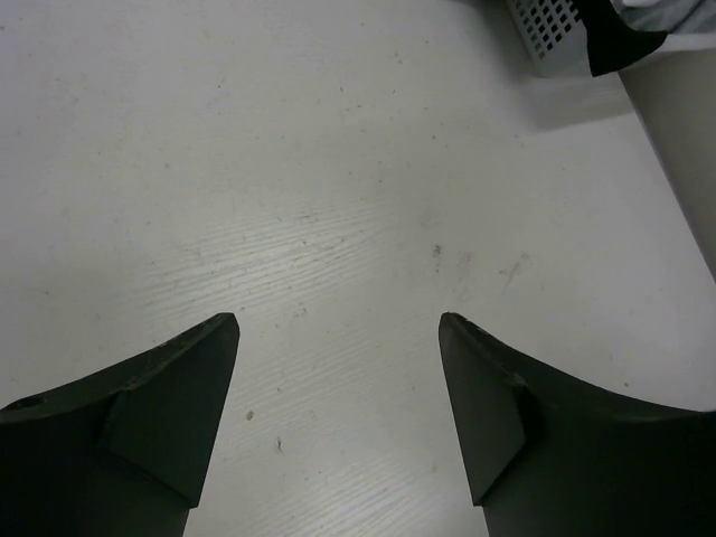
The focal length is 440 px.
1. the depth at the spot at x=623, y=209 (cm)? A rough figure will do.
about 49 cm
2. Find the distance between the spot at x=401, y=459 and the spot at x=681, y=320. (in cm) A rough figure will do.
about 39 cm
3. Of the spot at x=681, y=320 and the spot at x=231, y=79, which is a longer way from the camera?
the spot at x=681, y=320
